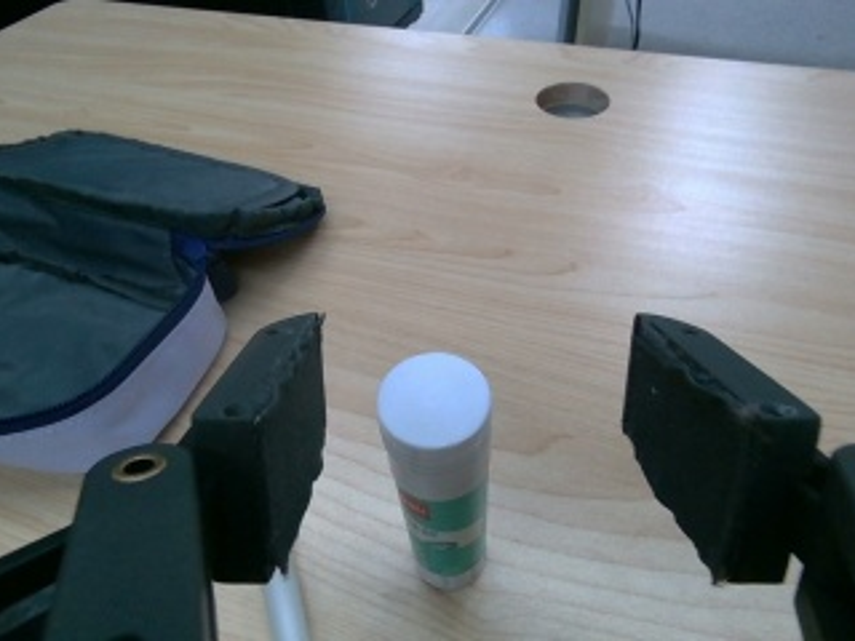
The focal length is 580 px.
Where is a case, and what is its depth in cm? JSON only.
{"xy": [25, 292], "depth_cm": 29.2}
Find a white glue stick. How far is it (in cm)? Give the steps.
Position in the image: (436, 487)
Edges: (391, 471), (487, 471)
Span in the image = 487 - 391 = 96 px
Actual span ≈ 2.3 cm
Depth = focal length · actual span / span in the image = 580 · 2.3 / 96 = 13.9 cm
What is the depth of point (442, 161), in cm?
35.6
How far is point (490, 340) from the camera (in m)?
0.26
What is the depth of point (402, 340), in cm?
26.4
